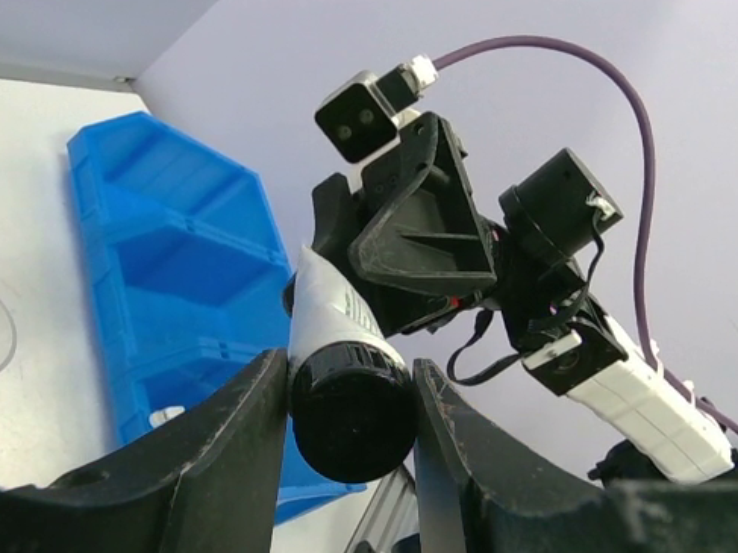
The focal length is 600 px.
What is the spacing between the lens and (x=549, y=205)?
0.363 m

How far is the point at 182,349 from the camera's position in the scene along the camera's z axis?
1.790 feet

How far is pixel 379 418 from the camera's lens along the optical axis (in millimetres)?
128

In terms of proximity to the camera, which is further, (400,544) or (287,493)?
(400,544)

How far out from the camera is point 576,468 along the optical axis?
2.913 ft

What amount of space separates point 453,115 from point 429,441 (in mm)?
797

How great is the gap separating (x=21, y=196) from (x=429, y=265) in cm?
52.0

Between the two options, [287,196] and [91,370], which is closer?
[91,370]

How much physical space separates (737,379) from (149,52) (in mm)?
974

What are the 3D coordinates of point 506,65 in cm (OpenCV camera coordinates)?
(18.5, -28.2, 80.9)

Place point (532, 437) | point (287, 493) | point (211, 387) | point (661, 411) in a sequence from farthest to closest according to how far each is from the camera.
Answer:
1. point (532, 437)
2. point (211, 387)
3. point (287, 493)
4. point (661, 411)

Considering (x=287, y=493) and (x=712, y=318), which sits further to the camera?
(x=712, y=318)

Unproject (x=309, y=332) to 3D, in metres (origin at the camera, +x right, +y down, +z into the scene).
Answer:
(-0.015, 0.014, 0.153)

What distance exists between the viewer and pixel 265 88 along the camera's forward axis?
0.908 meters

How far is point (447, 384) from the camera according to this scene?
4.64 inches

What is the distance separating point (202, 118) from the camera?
0.946m

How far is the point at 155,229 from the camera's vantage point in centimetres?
60.8

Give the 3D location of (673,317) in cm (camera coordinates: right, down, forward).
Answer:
(42.0, 5.7, 81.6)

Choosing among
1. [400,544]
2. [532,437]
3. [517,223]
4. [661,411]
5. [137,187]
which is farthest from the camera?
[532,437]

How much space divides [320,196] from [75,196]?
0.430m

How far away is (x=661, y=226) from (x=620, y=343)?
433 millimetres

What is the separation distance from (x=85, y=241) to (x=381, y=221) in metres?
0.472

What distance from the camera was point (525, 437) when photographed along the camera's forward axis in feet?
2.955
